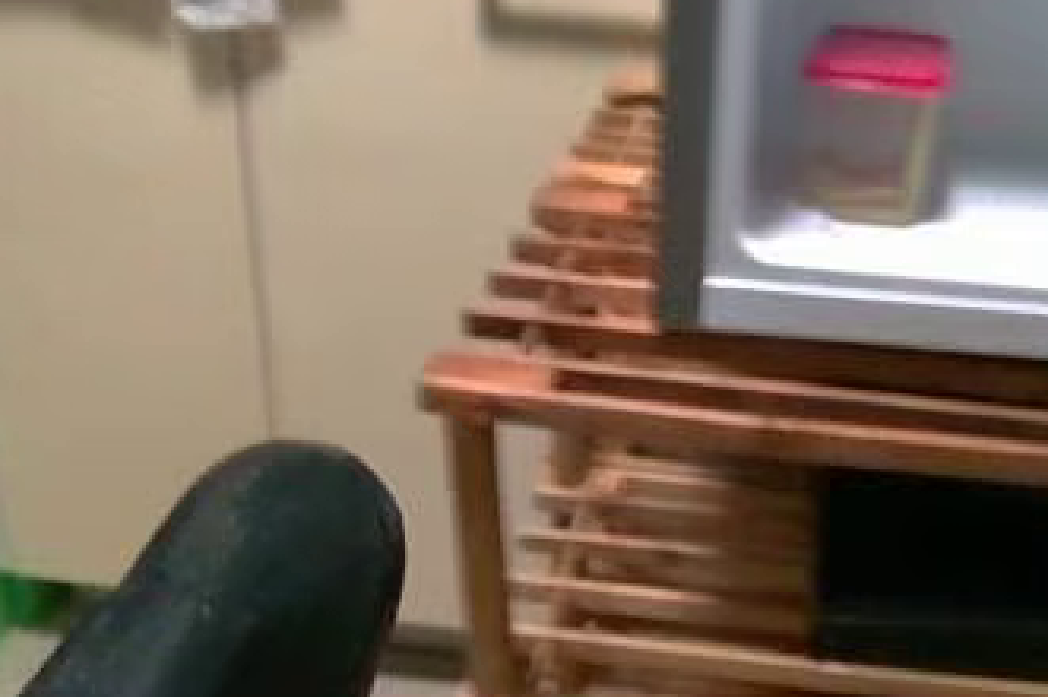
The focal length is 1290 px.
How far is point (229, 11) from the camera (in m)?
0.907
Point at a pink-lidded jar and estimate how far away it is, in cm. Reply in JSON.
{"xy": [875, 125], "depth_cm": 56.2}
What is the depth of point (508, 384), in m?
0.514
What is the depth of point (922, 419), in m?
0.523
